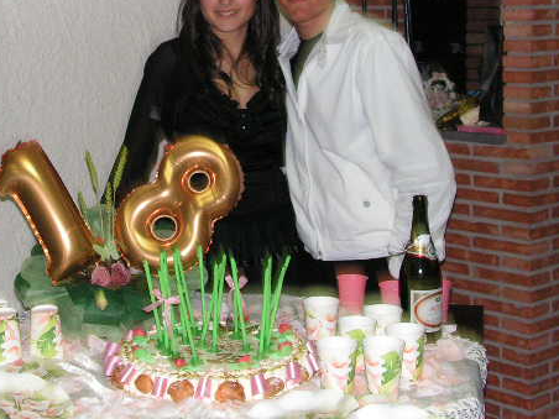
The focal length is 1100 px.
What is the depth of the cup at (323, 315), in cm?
223.3
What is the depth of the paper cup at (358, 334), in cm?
208.3
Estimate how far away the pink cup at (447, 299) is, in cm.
240.8
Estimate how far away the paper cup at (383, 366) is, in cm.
197.6
